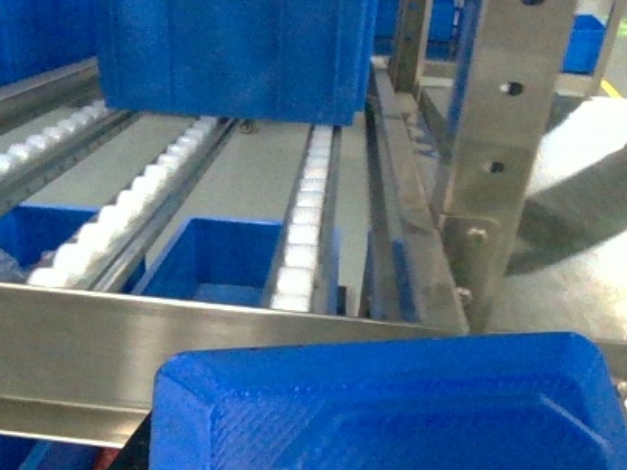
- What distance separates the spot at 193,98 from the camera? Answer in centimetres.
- Approximately 78 cm
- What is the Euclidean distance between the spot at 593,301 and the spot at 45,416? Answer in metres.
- Approximately 0.44 m
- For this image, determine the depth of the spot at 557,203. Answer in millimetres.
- Approximately 712 mm
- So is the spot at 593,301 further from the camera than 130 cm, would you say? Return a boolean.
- False
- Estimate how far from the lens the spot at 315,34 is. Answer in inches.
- Approximately 28 in
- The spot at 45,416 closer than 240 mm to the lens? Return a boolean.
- False
